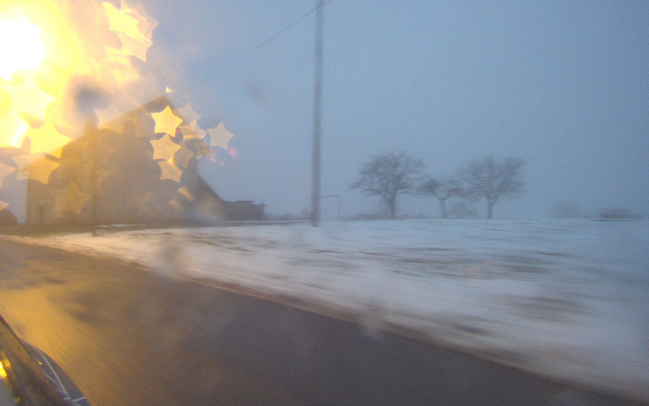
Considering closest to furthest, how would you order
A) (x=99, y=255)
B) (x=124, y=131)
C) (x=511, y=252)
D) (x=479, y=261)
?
(x=479, y=261), (x=511, y=252), (x=99, y=255), (x=124, y=131)

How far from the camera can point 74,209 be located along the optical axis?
2425 centimetres

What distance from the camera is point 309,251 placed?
895 centimetres

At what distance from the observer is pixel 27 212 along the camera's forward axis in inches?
1221

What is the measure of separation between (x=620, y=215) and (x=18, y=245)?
51297 mm

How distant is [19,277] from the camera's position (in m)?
8.22

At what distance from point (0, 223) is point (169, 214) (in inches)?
933

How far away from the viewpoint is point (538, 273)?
5960mm

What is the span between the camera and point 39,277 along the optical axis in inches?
315

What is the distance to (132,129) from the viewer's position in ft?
91.0

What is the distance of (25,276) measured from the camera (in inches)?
325

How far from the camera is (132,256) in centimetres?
1044

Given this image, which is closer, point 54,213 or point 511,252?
point 511,252

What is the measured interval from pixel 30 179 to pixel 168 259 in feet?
103

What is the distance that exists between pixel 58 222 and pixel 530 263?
30.1 meters

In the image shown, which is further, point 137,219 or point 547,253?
point 137,219

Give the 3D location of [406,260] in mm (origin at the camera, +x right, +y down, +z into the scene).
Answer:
(1904, 1241, 7343)

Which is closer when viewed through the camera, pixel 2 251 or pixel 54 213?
pixel 2 251

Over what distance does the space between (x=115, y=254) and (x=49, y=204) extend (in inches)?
866

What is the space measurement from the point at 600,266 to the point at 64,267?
1311 cm

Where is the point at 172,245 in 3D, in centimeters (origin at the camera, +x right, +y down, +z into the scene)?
(-495, 144, 1139)

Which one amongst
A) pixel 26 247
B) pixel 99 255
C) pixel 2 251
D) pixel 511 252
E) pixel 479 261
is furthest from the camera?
pixel 26 247

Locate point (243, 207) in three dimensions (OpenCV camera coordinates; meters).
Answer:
(-8.95, 0.64, 39.88)
